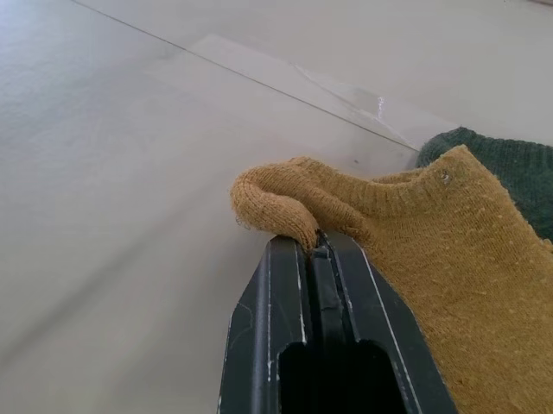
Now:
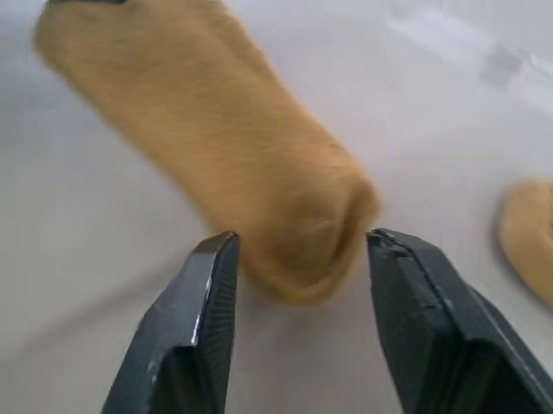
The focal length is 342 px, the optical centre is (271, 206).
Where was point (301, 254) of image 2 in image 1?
moved
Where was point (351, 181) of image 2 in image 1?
moved
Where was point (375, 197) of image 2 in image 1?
moved
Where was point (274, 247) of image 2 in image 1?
moved
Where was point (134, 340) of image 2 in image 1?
on the gripper
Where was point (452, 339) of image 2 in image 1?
on the gripper
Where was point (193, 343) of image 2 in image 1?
on the gripper
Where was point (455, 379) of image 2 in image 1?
on the gripper
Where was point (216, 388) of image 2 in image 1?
on the gripper
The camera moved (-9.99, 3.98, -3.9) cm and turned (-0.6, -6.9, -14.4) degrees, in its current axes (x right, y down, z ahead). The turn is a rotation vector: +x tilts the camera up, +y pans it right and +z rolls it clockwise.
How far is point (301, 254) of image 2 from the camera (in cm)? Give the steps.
Match in image 1: it moved, so can't triangulate
Estimated depth ≈ 10.2 cm
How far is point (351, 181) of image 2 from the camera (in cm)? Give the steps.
Match in image 1: it moved, so can't triangulate
Estimated depth ≈ 11.0 cm
